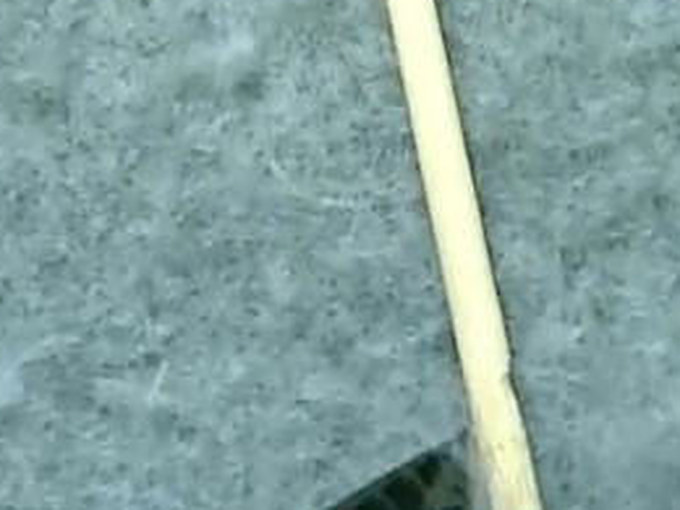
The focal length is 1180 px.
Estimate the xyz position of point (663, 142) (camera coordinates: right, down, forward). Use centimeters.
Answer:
(3.8, -1.3, 13.5)

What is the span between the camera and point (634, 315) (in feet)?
0.44

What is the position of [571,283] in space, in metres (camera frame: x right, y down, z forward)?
(0.027, 0.003, 0.136)

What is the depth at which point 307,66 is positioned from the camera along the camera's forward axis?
0.486 ft

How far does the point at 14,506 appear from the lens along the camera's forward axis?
5.97 inches

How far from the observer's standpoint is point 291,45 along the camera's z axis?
149mm

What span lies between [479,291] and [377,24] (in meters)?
0.04

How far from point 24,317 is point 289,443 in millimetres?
38

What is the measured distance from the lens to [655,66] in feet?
0.45

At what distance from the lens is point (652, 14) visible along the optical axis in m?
0.14

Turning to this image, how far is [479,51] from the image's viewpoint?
14.2 centimetres

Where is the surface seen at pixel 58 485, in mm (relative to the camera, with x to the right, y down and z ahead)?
(-34, 28, 150)

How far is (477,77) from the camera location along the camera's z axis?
0.466 feet

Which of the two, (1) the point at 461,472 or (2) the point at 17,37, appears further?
(2) the point at 17,37

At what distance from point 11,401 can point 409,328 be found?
0.05m

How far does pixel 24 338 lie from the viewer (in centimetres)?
15.4

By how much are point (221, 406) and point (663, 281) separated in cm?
5.5

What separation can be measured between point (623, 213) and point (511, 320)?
0.02 m
